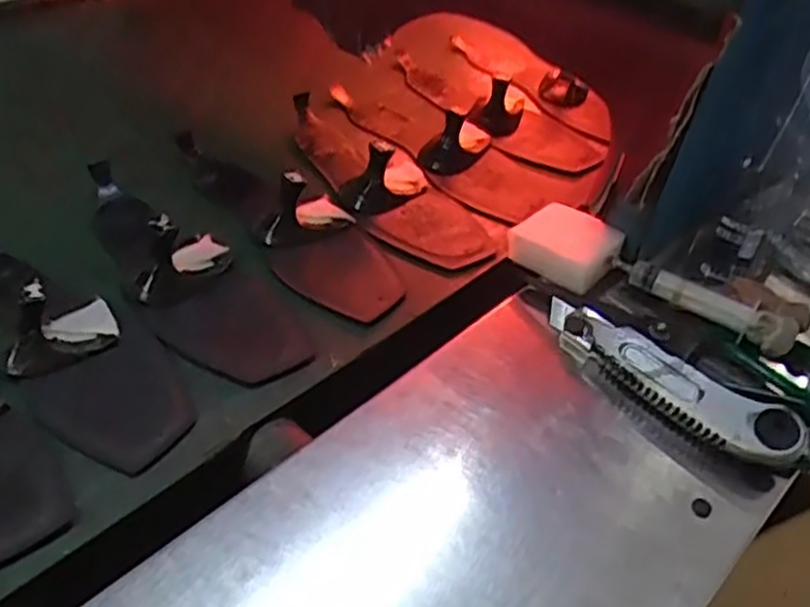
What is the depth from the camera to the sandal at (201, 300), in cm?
49.7
